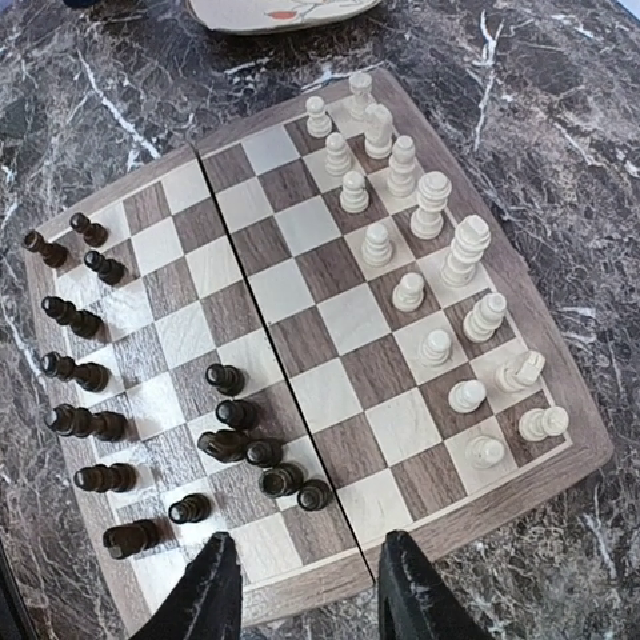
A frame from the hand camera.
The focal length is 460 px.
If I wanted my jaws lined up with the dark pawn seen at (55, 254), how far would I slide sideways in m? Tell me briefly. Probably 0.167 metres left.
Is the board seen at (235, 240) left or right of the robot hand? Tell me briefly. Left.
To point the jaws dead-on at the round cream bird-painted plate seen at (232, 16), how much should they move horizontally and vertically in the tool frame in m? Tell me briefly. Just 0.068 metres left and 0.183 metres up.
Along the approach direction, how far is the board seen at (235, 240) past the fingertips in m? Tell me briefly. Around 0.191 metres to go.
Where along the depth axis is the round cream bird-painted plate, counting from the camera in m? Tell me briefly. The depth is 0.337 metres.
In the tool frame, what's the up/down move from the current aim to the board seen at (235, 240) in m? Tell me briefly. Move 0.018 metres up.
